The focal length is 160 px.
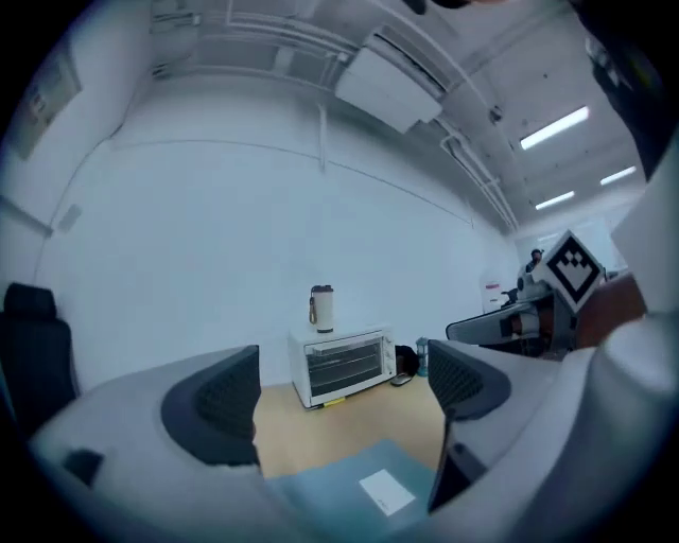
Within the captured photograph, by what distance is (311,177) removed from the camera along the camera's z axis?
3.248ft

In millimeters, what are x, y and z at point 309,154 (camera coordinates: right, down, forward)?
(-248, -845, 1016)

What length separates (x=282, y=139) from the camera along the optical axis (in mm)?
937

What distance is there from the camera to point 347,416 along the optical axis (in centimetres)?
43.7

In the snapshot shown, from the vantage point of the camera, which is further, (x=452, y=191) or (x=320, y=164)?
(x=452, y=191)

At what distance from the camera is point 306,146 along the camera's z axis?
1.015m

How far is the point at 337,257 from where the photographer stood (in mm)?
971

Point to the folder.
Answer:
[350, 493]

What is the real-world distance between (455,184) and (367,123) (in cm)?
189.6

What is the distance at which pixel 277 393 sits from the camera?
0.573 metres

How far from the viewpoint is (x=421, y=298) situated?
4.181 ft

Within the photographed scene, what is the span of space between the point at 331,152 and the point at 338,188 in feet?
1.208

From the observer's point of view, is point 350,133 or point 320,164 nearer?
point 320,164

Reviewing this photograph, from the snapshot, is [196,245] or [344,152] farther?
[344,152]

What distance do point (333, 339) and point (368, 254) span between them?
67.5 cm

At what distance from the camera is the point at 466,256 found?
73.77 inches

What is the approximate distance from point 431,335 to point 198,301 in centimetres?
166.1

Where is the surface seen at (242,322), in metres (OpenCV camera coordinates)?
(-0.477, 0.255, 0.667)
